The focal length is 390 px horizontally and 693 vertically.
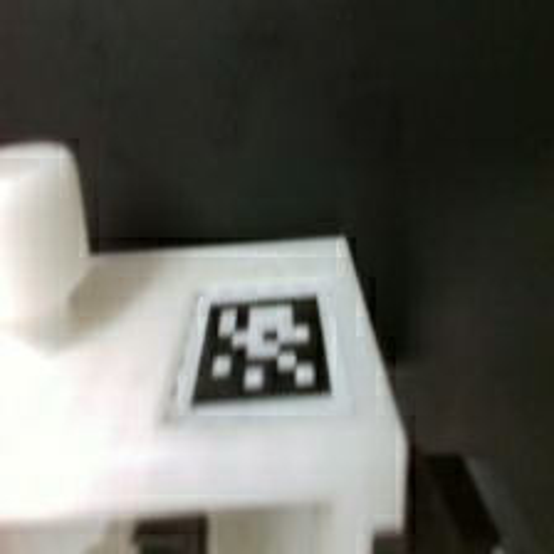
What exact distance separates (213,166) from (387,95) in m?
0.039

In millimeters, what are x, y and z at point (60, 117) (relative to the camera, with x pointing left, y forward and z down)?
(47, 84, -19)

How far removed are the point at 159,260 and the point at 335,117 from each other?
0.139 ft

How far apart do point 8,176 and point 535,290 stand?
0.357 ft

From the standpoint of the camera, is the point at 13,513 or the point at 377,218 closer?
the point at 13,513

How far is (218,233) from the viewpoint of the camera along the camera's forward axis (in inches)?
3.56

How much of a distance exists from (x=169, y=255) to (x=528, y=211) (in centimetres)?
8.2

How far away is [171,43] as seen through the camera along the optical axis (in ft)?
0.265

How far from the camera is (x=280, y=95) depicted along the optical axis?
0.274 ft

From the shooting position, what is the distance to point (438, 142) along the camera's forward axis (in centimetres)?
8.7

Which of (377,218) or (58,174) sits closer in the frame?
(58,174)

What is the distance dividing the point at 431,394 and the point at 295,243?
0.141ft

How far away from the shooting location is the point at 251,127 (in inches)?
3.35

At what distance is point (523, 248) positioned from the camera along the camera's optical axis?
0.304 feet

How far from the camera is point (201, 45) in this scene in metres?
0.081

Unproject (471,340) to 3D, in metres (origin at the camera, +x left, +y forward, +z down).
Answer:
(-0.047, 0.098, 0.009)

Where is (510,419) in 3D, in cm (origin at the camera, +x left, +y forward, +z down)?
(-6.0, 10.3, 2.2)

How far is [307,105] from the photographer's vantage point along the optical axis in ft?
0.276

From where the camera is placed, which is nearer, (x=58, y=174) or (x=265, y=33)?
(x=58, y=174)

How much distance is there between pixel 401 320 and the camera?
96mm

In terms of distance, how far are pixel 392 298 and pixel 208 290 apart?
0.148 feet
